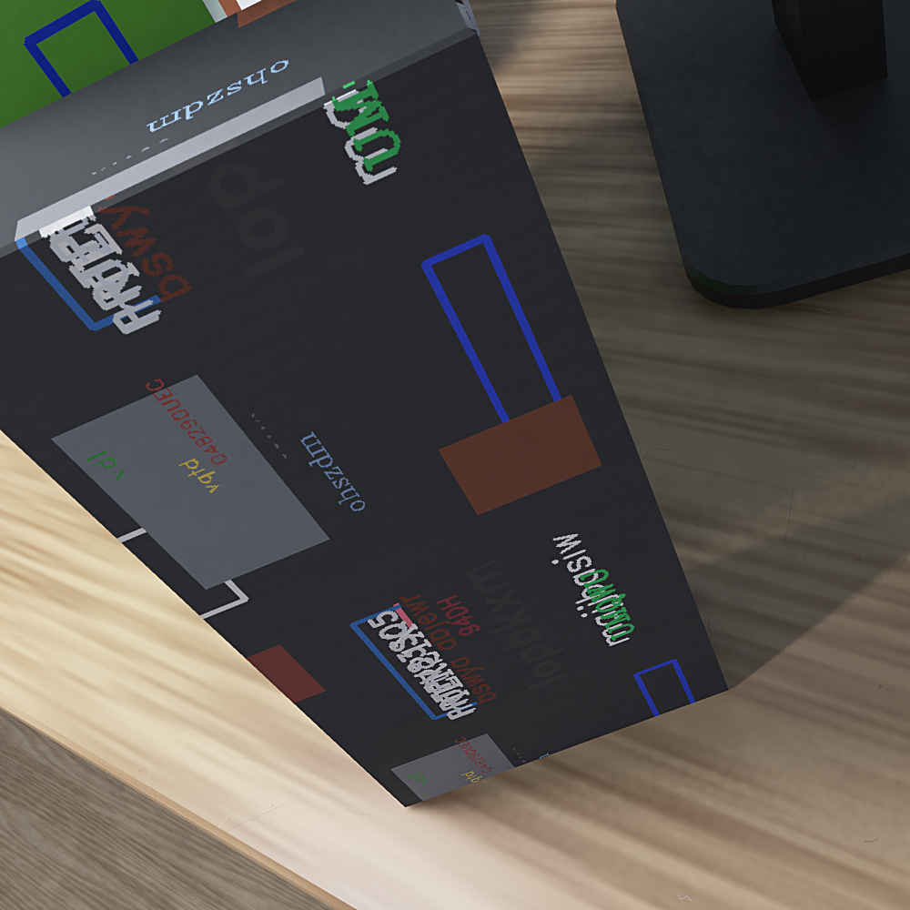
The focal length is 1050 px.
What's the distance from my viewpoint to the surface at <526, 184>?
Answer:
0.140 m.
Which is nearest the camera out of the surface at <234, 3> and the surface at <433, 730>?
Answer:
The surface at <433, 730>.
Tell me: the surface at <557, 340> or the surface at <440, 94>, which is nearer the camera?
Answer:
The surface at <440, 94>.
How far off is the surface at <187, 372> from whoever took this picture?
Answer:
0.152 m.
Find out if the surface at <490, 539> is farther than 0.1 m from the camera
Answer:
Yes.
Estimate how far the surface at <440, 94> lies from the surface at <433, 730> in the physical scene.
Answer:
0.152 m.
